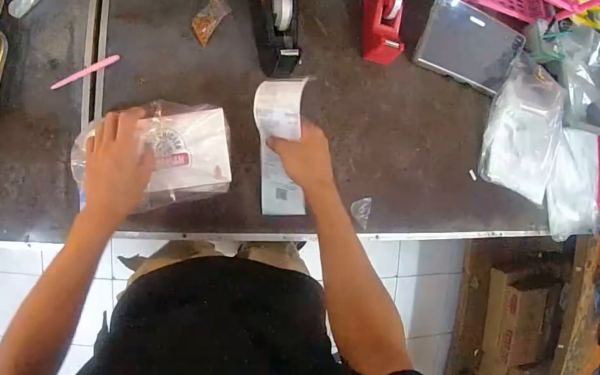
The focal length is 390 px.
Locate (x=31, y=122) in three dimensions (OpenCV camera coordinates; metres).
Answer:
(-0.483, -0.129, 0.587)

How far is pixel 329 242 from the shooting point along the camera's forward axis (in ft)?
1.679

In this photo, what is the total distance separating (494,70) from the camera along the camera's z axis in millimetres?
808

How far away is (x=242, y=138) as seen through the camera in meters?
0.702

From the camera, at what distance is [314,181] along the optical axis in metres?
0.548

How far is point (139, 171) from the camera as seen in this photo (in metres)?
0.494

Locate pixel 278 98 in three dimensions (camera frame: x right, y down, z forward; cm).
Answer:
(-2.9, -13.2, 57.9)

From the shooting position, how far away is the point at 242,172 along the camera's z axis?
2.283 feet

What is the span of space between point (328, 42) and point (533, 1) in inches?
28.33

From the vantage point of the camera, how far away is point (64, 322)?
360mm

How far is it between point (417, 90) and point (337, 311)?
1.747 feet

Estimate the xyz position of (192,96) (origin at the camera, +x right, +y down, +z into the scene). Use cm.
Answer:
(-18.6, -16.4, 67.0)

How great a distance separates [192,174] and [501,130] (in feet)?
2.331

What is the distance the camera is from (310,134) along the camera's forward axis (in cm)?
57.2

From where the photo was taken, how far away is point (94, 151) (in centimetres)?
45.2
